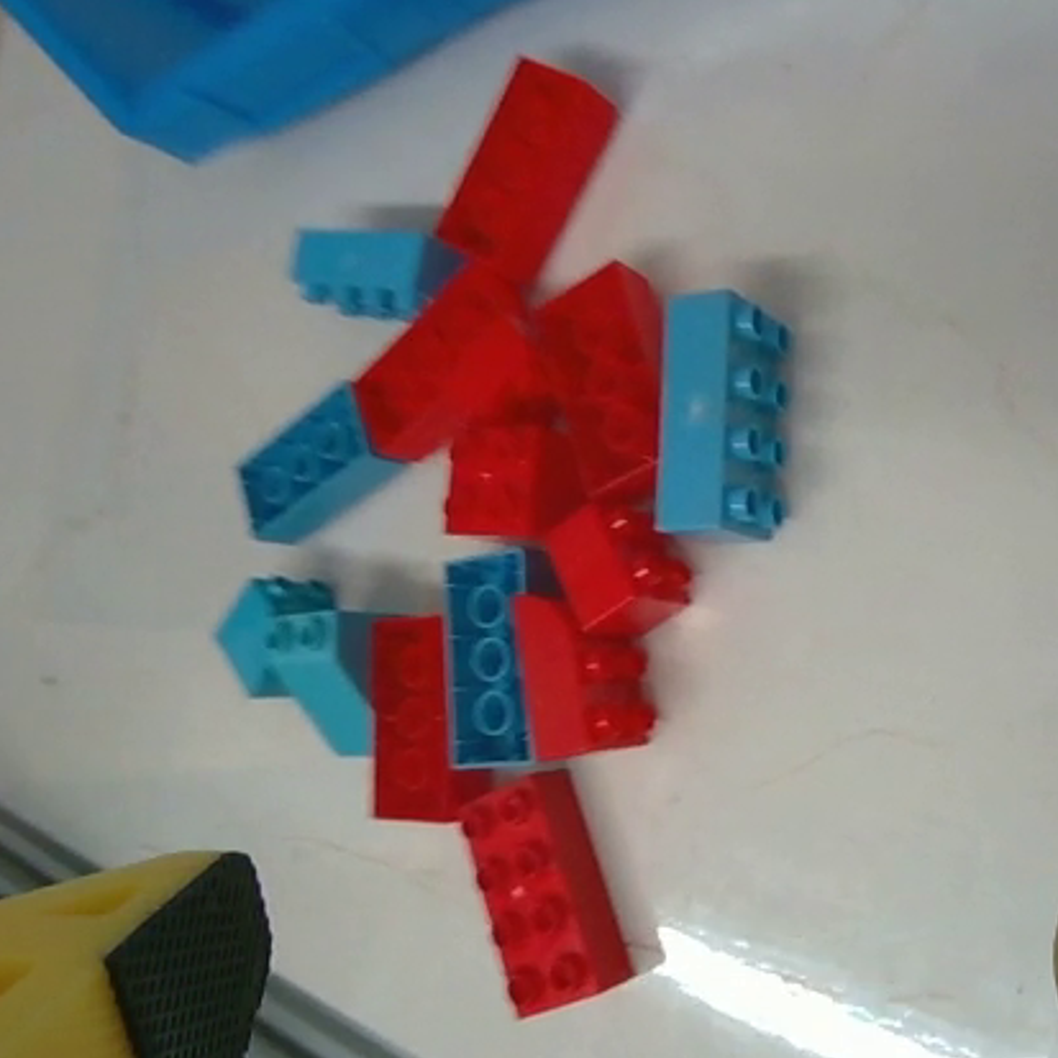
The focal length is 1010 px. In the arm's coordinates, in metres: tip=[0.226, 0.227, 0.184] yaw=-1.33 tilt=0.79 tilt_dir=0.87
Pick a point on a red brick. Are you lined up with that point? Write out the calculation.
Red brick: at (552, 897)
Spot straight below the gripper: (1025, 774)
Offset right in the picture: about -0.128 m
Offset up in the picture: about -0.039 m
Picture right, in the arm's axes = (cos(yaw), sin(yaw)) = (cos(-1.33), sin(-1.33)) = (0.238, -0.971)
Picture up, in the arm's axes = (-sin(yaw), cos(yaw)) = (0.971, 0.238)
Move = offset right * picture right + offset up * picture up = -0.128 * (0.238, -0.971) + (-0.039) * (0.971, 0.238) = (-0.068, 0.115) m
Target = tip + move = (0.226, 0.227) + (-0.068, 0.115) = (0.158, 0.342) m
Length of the move = sqrt((-0.068)^2 + 0.115^2) = 0.134 m
Lined up (within 0.02 m)? 0.134 >= 0.02, so no
